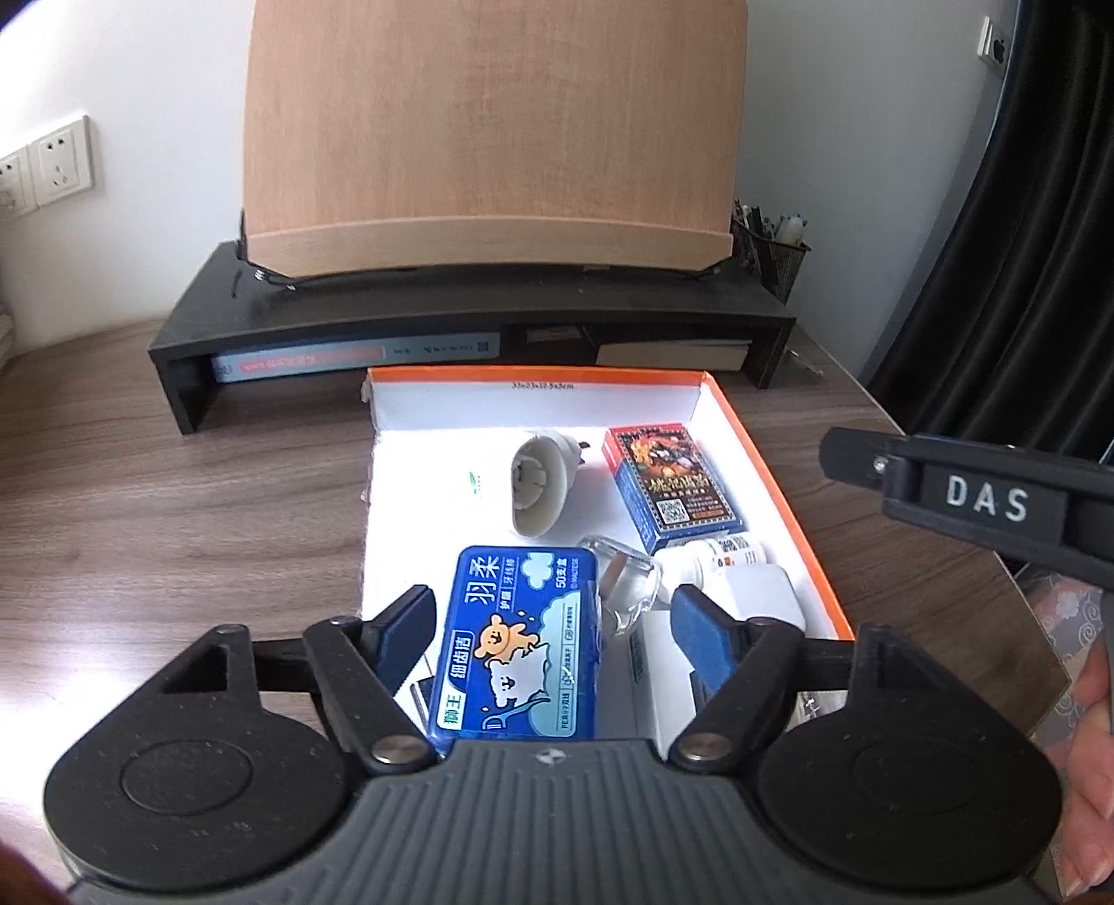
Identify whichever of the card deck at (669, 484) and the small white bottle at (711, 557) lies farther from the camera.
The card deck.
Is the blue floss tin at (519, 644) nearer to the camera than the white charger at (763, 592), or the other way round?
The blue floss tin.
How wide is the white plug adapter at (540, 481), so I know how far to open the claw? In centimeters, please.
5.0 centimeters.
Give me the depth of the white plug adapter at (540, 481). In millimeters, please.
271 millimeters.
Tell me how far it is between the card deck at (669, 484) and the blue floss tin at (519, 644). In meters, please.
0.156 meters.
